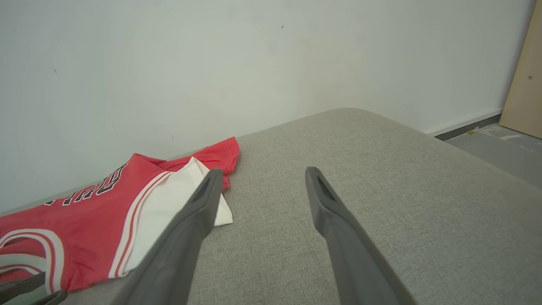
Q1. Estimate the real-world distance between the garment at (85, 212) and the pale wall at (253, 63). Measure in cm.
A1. 49.0cm

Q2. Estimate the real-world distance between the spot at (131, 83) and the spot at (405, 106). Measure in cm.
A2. 83.9cm

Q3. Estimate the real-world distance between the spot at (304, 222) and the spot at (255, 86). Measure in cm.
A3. 46.8cm

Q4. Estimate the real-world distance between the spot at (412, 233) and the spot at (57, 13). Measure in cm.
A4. 77.3cm

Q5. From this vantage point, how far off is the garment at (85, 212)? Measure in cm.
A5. 26.9cm

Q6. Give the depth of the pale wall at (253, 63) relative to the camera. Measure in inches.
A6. 21.8in

